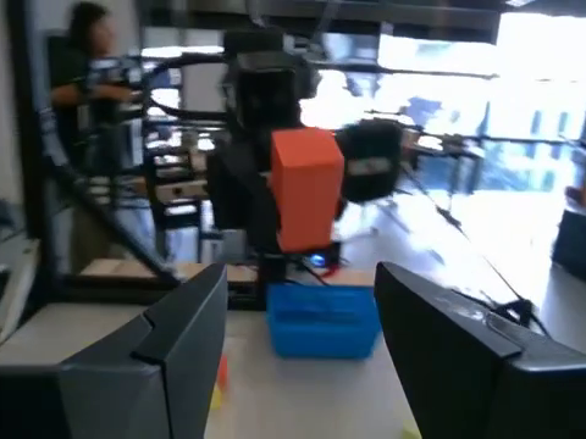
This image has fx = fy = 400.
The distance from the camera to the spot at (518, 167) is 4.13 meters.
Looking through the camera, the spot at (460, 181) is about 4.17 meters away.
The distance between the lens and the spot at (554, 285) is 2.87 meters.
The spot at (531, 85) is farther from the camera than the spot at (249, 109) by 3.87 meters.
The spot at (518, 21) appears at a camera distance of 4.05 meters.
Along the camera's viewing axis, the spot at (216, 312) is 0.09 meters out.
